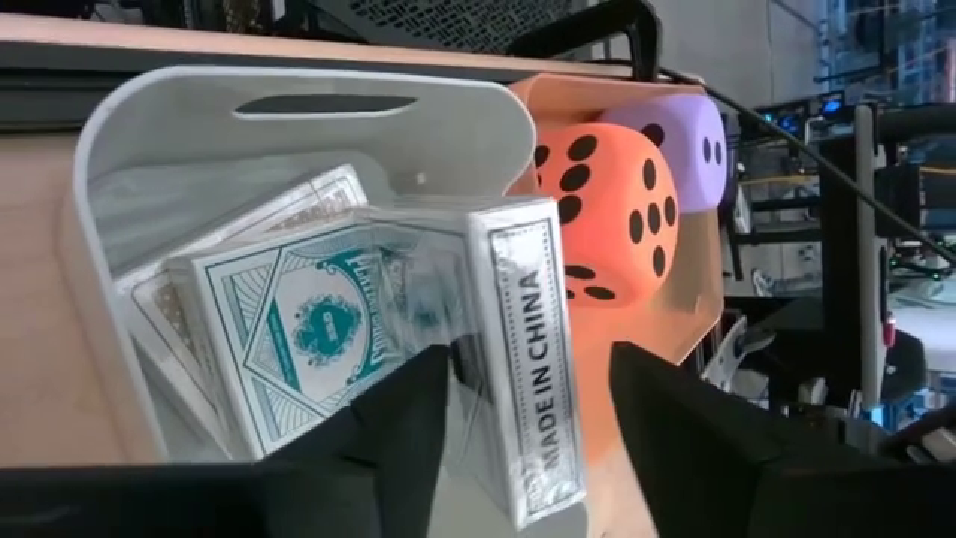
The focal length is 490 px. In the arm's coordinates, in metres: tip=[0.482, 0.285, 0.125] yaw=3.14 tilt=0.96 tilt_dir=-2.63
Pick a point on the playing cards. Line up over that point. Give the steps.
Playing cards: pixel (323, 336)
Where the gripper would land: (526, 358)
Offset right in the picture ≈ -0.003 m
Offset up in the picture ≈ 0.002 m
Picture right, in the arm's axes = (cos(yaw), sin(yaw)) = (cos(3.14), sin(3.14)) = (-1.000, 0.002)
Picture up, in the arm's axes = (-sin(yaw), cos(yaw)) = (-0.002, -1.000)
Move = offset right · picture right + offset up · picture up = -0.003 · (-1.000, 0.002) + 0.002 · (-0.002, -1.000) = (0.003, -0.002) m
Goal = tip + move = (0.482, 0.285) + (0.003, -0.002) = (0.485, 0.283) m
Distance to move = √(0.003² + (-0.002)²) = 0.004 m
Lined up already (within 0.02 m)? 0.004 < 0.02, so yes
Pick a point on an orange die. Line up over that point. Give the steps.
Orange die: pixel (607, 209)
Where the gripper would land: (526, 358)
Offset right in the picture ≈ 0.121 m
Offset up in the picture ≈ 0.056 m
Picture right, in the arm's axes = (cos(yaw), sin(yaw)) = (cos(3.14), sin(3.14)) = (-1.000, 0.002)
Picture up, in the arm's axes = (-sin(yaw), cos(yaw)) = (-0.002, -1.000)
Move = offset right · picture right + offset up · picture up = 0.121 · (-1.000, 0.002) + 0.056 · (-0.002, -1.000) = (-0.121, -0.056) m
Goal = tip + move = (0.482, 0.285) + (-0.121, -0.056) = (0.361, 0.229) m
Distance to move = √((-0.121)² + (-0.056)²) = 0.133 m
Lined up already (within 0.02 m)? 0.133 ≥ 0.02, so no
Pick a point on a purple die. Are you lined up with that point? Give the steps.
Purple die: pixel (687, 150)
Where the gripper would land: (526, 358)
Offset right in the picture ≈ 0.229 m
Offset up in the picture ≈ 0.111 m
Picture right, in the arm's axes = (cos(yaw), sin(yaw)) = (cos(3.14), sin(3.14)) = (-1.000, 0.002)
Picture up, in the arm's axes = (-sin(yaw), cos(yaw)) = (-0.002, -1.000)
Move = offset right · picture right + offset up · picture up = 0.229 · (-1.000, 0.002) + 0.111 · (-0.002, -1.000) = (-0.229, -0.111) m
Goal = tip + move = (0.482, 0.285) + (-0.229, -0.111) = (0.253, 0.174) m
Distance to move = √((-0.229)² + (-0.111)²) = 0.254 m
Lined up (within 0.02 m)? 0.254 ≥ 0.02, so no
